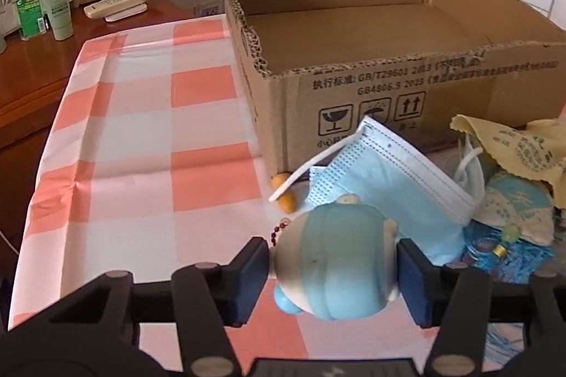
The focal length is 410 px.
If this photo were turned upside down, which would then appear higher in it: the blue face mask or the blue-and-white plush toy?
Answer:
the blue-and-white plush toy
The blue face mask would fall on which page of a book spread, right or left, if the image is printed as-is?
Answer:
right
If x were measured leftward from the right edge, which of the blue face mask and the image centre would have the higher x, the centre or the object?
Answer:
the centre
